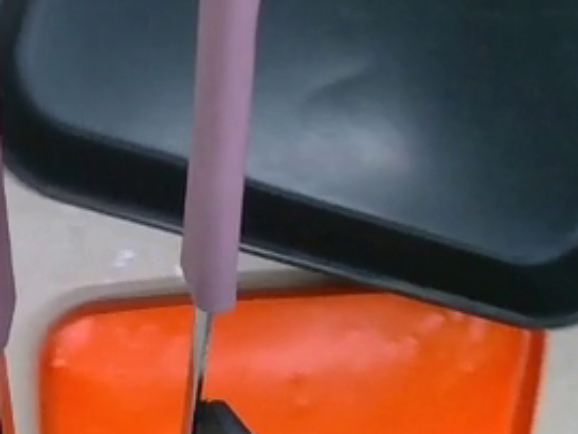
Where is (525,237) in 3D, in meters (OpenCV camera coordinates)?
(0.083, 0.008, 0.348)

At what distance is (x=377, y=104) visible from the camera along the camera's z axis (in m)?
0.313

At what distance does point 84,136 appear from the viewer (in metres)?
0.291

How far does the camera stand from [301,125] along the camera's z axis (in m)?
0.310

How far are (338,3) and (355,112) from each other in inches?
1.44

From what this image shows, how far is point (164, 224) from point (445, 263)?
106 mm

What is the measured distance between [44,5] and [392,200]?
135 mm

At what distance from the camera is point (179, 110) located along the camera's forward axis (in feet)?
0.973

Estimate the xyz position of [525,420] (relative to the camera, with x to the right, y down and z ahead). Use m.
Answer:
(0.091, 0.080, 0.375)

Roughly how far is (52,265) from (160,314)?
1.62 inches

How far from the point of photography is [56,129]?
0.287m

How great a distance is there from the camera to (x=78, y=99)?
11.30 inches

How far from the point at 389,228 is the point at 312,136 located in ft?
0.150

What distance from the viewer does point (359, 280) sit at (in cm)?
31.0

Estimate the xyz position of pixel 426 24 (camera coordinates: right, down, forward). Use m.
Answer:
(0.042, -0.061, 0.306)

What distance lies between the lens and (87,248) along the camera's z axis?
12.14 inches

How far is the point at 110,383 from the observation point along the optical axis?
0.328m
